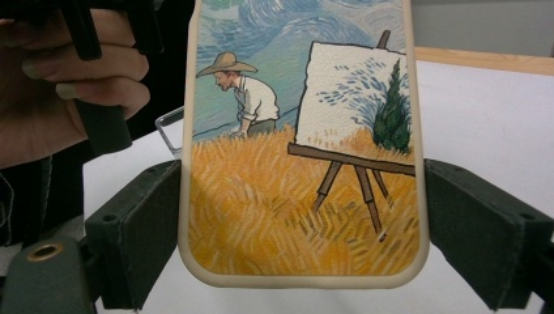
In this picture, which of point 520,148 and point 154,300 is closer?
point 154,300

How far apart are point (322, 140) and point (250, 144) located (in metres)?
0.021

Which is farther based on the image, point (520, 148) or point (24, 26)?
point (520, 148)

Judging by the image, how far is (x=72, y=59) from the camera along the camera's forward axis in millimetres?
156

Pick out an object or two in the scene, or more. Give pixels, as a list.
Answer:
- clear case [170, 127]

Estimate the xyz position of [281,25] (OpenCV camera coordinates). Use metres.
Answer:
(0.002, -0.041, 0.089)

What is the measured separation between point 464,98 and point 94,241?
1.207 feet

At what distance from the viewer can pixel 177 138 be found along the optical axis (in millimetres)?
323

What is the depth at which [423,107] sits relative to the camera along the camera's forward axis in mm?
324

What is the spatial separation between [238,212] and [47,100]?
18.2cm

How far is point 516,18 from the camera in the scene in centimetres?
113.8

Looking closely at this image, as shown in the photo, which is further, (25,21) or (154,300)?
(154,300)

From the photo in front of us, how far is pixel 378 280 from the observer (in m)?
0.082

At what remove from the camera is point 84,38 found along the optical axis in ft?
0.445

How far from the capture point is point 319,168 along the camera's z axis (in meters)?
0.084

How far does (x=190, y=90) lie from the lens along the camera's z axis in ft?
0.280

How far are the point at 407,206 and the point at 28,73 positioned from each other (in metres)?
0.204

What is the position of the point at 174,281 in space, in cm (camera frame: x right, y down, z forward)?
(-8.0, 9.8, 22.1)
